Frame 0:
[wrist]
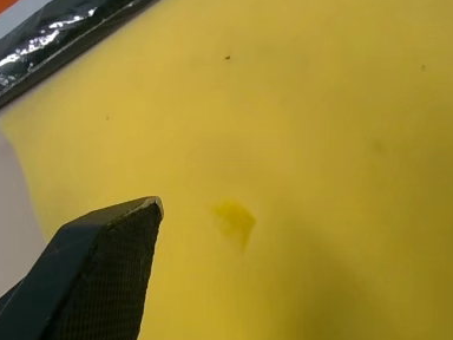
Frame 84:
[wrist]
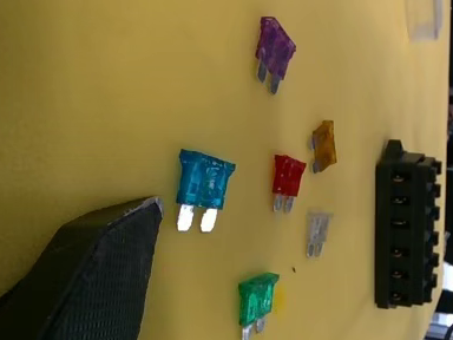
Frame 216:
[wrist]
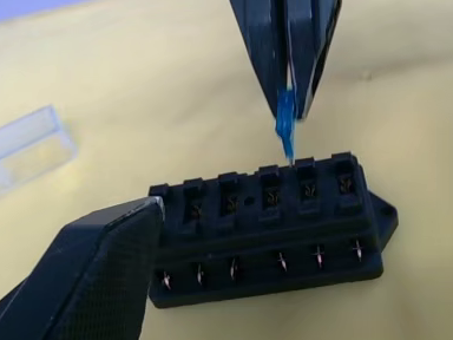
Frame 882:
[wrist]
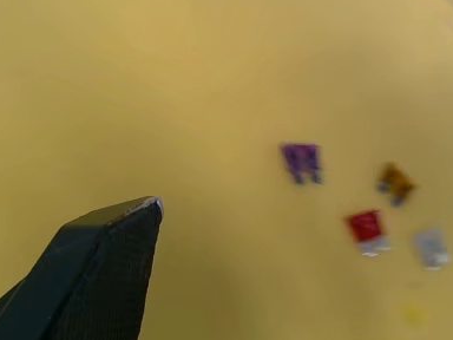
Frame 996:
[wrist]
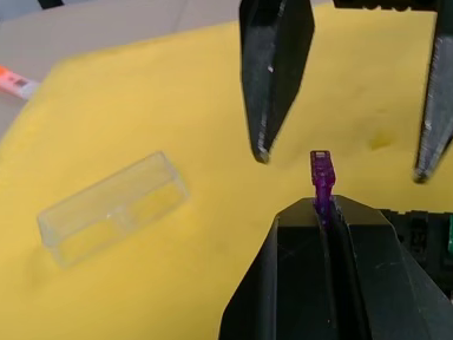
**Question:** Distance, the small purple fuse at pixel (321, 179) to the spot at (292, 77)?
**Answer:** About 4.5 centimeters

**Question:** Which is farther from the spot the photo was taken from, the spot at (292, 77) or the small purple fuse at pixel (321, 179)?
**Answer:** The spot at (292, 77)

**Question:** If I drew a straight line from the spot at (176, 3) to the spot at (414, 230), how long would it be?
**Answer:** About 48.6 centimeters

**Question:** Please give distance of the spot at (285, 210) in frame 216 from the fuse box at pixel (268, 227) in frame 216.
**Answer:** About 0.9 centimeters

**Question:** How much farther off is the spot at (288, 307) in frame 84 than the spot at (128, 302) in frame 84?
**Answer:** About 9.6 centimeters

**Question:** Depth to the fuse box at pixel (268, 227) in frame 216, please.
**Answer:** About 16.2 centimeters

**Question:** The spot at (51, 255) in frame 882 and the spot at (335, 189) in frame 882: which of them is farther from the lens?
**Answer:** The spot at (335, 189) in frame 882

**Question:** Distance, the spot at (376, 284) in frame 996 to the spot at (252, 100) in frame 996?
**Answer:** About 6.8 centimeters

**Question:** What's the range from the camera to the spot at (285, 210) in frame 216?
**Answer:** About 16.5 centimeters

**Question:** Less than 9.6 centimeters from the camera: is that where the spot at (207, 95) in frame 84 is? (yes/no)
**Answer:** No

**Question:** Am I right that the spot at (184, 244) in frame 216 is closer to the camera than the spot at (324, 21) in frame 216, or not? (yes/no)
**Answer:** No

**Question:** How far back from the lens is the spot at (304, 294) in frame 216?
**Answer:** About 17.2 centimeters

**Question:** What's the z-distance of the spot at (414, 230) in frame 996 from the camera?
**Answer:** About 20.1 centimeters

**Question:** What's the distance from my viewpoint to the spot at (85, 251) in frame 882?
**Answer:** About 7.0 centimeters

